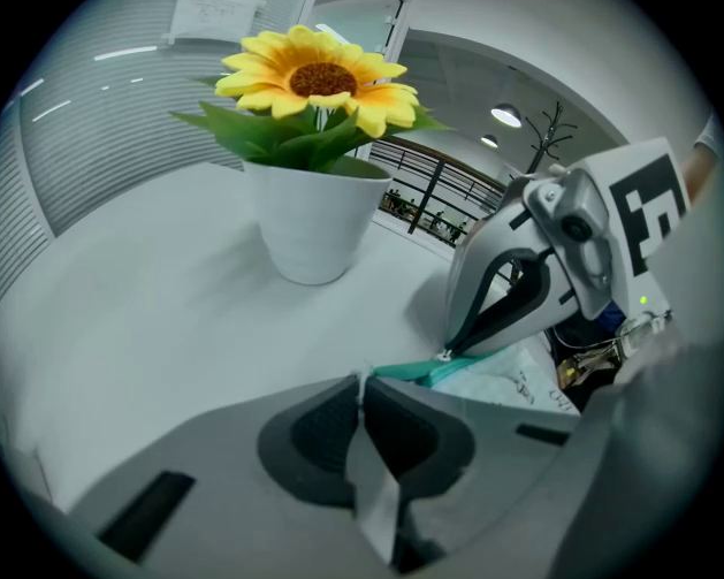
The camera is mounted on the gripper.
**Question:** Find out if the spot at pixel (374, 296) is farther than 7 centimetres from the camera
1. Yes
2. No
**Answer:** 1

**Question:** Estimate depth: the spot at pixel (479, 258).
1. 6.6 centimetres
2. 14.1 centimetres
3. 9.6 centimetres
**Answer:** 3

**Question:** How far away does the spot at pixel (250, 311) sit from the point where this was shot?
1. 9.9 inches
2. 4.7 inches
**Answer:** 2

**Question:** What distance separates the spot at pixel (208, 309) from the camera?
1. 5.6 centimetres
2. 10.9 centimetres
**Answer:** 2

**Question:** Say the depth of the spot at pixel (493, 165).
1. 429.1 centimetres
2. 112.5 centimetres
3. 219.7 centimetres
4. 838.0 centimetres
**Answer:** 3

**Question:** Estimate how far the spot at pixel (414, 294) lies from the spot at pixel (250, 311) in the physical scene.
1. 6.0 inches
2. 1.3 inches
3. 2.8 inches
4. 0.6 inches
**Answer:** 1

